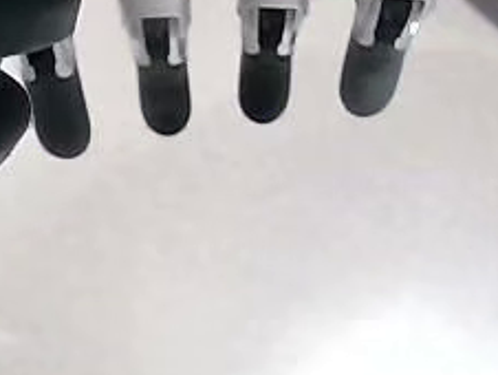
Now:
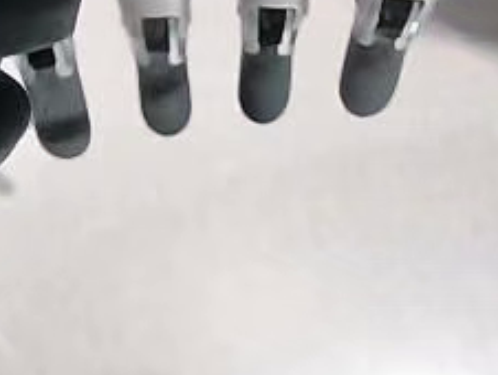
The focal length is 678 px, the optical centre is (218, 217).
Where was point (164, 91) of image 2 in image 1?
on the gripper
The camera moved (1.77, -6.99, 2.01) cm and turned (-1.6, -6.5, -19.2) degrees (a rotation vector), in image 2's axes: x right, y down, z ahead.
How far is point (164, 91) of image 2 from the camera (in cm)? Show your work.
Match in image 1: it moves with the camera, so can't triangulate
Depth: about 17.2 cm
